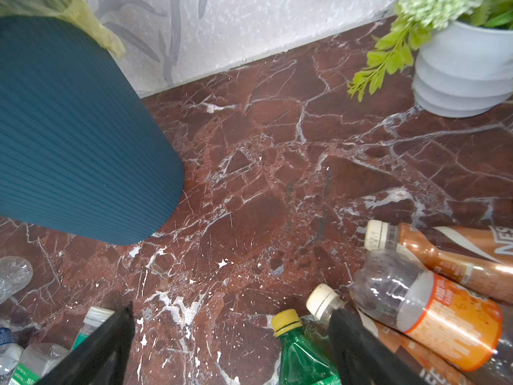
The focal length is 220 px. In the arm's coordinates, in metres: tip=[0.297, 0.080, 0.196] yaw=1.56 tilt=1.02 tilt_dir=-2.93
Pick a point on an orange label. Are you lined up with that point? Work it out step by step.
Orange label: at (434, 310)
Going straight down, the gripper lands at: (280, 322)
Gap right in the picture ≈ 0.125 m
Gap up in the picture ≈ 0.008 m
Picture right, in the arm's axes = (cos(yaw), sin(yaw)) = (cos(1.56), sin(1.56)) = (0.011, 1.000)
Picture up, in the arm's axes = (-sin(yaw), cos(yaw)) = (-1.000, 0.011)
Move = gap right × picture right + gap up × picture up = 0.125 × (0.011, 1.000) + 0.008 × (-1.000, 0.011) = (-0.007, 0.125) m
New position = tip + move = (0.297, 0.080) + (-0.007, 0.125) = (0.290, 0.205) m
Length of the move = √((-0.007)² + 0.125²) = 0.125 m
Lined up (within 0.02 m)? 0.125 ≥ 0.02, so no
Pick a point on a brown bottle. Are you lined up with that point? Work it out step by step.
Brown bottle: at (477, 260)
Going straight down, the gripper lands at: (280, 322)
Gap right in the picture ≈ 0.171 m
Gap up in the picture ≈ 0.043 m
Picture right, in the arm's axes = (cos(yaw), sin(yaw)) = (cos(1.56), sin(1.56)) = (0.011, 1.000)
Picture up, in the arm's axes = (-sin(yaw), cos(yaw)) = (-1.000, 0.011)
Move = gap right × picture right + gap up × picture up = 0.171 × (0.011, 1.000) + 0.043 × (-1.000, 0.011) = (-0.041, 0.171) m
New position = tip + move = (0.297, 0.080) + (-0.041, 0.171) = (0.256, 0.251) m
Length of the move = √((-0.041)² + 0.171²) = 0.176 m
Lined up (within 0.02 m)? 0.176 ≥ 0.02, so no
